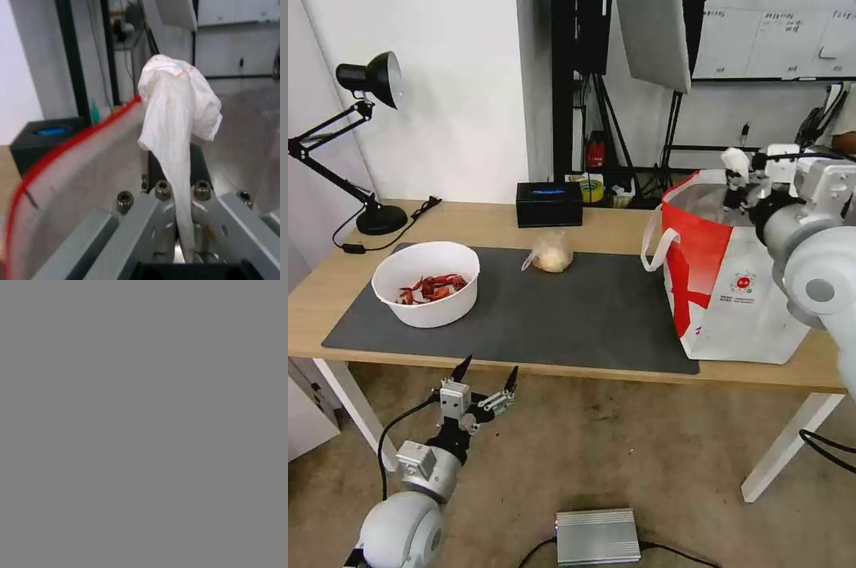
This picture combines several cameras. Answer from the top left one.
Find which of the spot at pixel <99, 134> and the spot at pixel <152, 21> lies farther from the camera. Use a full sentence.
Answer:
Checking the spot at pixel <99, 134> against the spot at pixel <152, 21>, the farther from the camera turns out to be the spot at pixel <152, 21>.
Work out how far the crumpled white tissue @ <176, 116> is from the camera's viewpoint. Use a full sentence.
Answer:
The camera is separated from the crumpled white tissue @ <176, 116> by 0.119 metres.
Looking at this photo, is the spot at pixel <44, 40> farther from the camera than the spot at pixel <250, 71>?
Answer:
No
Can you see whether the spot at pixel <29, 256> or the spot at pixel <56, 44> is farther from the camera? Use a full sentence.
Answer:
Comparing the spot at pixel <29, 256> with the spot at pixel <56, 44>, the object at greater depth is the spot at pixel <56, 44>.
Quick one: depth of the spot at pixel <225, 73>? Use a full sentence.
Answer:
The range from the camera to the spot at pixel <225, 73> is 2.699 metres.
